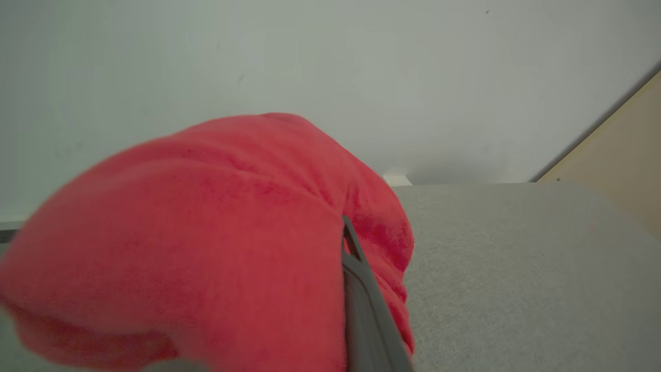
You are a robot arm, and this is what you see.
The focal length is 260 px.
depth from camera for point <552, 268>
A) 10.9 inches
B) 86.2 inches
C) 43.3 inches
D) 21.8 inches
A) 10.9 inches
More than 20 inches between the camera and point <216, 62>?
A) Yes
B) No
B) No
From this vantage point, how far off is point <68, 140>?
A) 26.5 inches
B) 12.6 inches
B) 12.6 inches
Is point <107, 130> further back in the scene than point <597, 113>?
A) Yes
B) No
B) No
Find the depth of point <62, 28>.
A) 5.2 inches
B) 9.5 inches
B) 9.5 inches
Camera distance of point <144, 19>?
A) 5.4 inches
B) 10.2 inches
B) 10.2 inches
